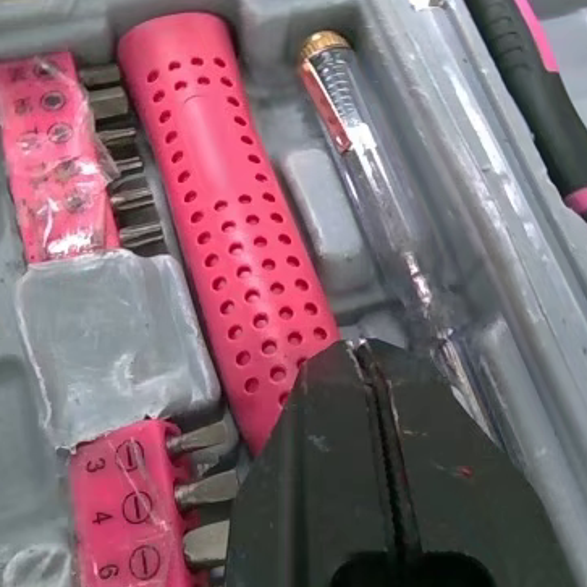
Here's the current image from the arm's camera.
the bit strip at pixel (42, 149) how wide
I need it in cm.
1.7

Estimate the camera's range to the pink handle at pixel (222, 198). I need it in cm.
11.2

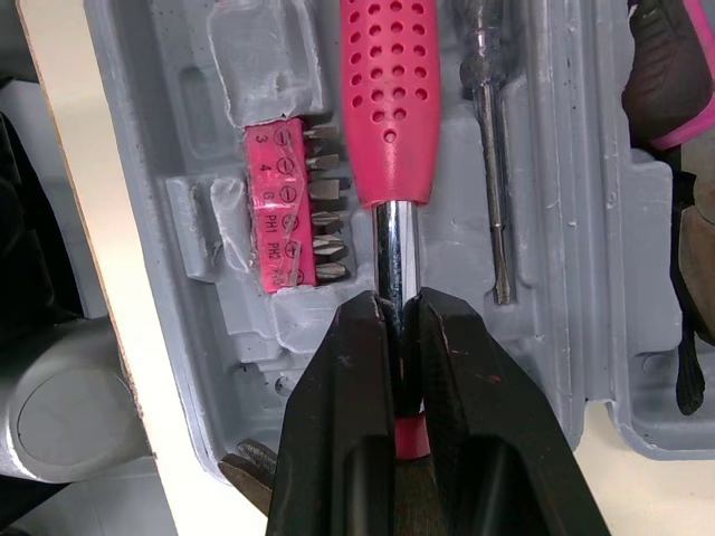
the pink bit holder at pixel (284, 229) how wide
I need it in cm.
1.7

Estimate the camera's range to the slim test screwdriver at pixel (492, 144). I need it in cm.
11.7

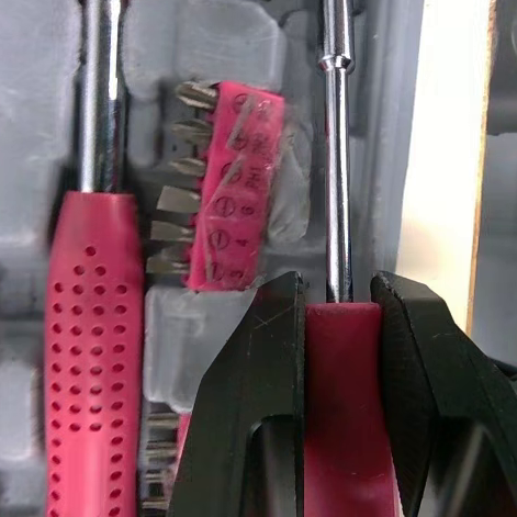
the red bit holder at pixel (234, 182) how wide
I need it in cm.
1.6

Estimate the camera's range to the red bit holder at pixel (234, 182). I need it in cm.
10.2

